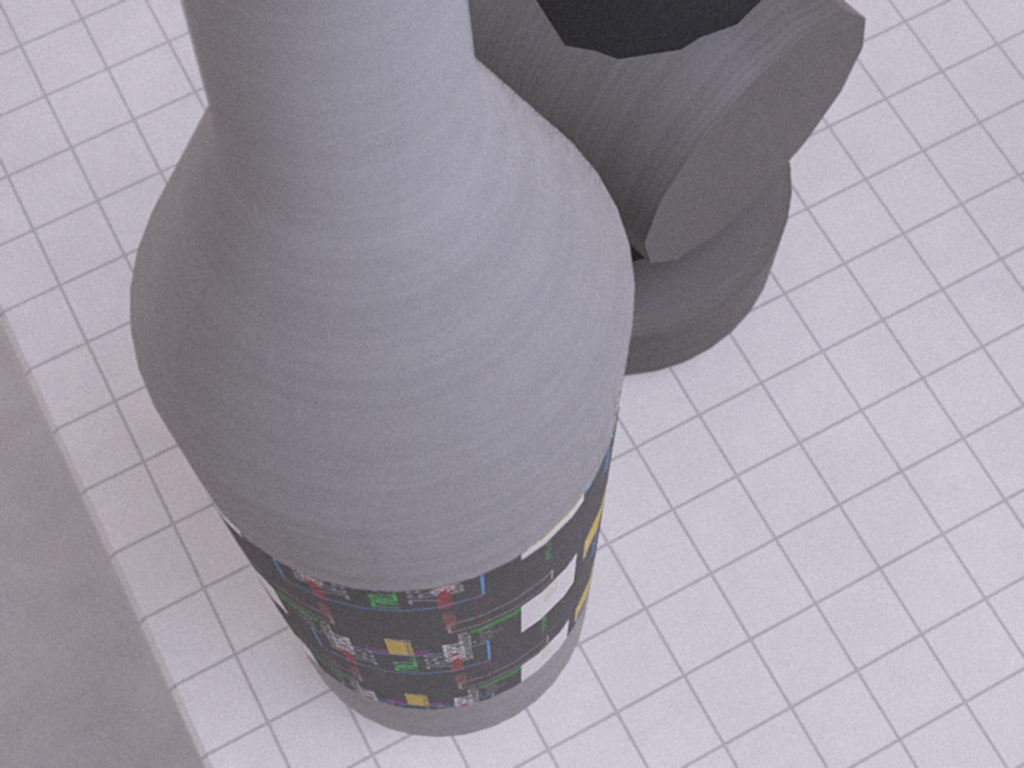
Operator: From the camera, how far is the point at column 735, row 300?
Robot: About 41.1 cm
Operator: What's the depth of the point at column 554, row 375 in this frame?
Robot: About 22.0 cm
Operator: Compare the point at column 675, row 26 with the point at column 499, row 703: which one is closer to the camera?
Robot: The point at column 675, row 26
Operator: What is the distance between the camera and the point at column 682, row 763?
Robot: About 39.7 cm
Operator: how far is the point at column 499, row 703 from the point at column 682, row 763 in real life
Robot: About 5.4 cm
Operator: How far is the point at column 755, row 611 from the point at column 102, row 592?
Robot: About 102.7 cm
Operator: The point at column 102, row 592 is how far from the camera?
Robot: About 134.6 cm
Operator: How far is the point at column 554, row 375 to the point at column 735, row 300?
Robot: About 19.9 cm
